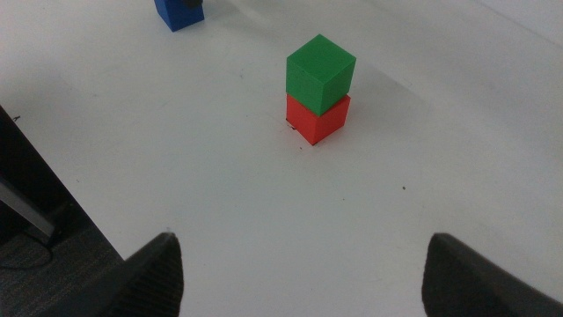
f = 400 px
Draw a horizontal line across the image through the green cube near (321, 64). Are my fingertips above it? No.
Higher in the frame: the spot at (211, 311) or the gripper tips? The gripper tips are higher in the frame.
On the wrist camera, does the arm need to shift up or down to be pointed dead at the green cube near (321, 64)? To aim directly at the green cube near (321, 64), the end effector must shift, in its own camera frame, up.
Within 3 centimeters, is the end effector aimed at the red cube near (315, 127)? No.
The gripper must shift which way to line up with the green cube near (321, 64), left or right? The green cube near (321, 64) is positioned to the gripper's right.
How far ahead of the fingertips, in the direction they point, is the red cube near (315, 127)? Along the gripper's pointing direction, the red cube near (315, 127) lies ahead of the fingertips by 31.8 centimeters.
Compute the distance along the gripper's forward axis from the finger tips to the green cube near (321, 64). The forward offset of the green cube near (321, 64) from the gripper's fingertips along the tool axis is 28.9 centimeters.
